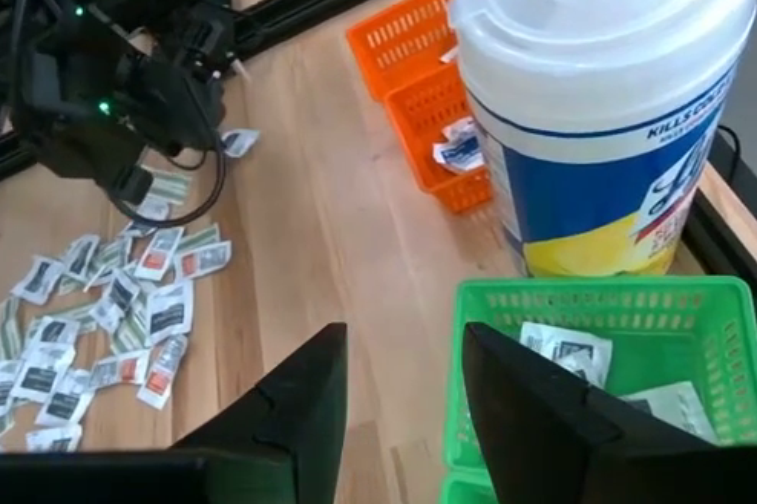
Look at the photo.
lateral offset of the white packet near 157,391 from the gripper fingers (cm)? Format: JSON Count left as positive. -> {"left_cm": 18.7}
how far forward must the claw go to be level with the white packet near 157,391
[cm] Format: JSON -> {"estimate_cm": 25.7}
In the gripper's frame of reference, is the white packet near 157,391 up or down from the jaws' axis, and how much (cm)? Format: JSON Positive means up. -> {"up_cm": -20.2}
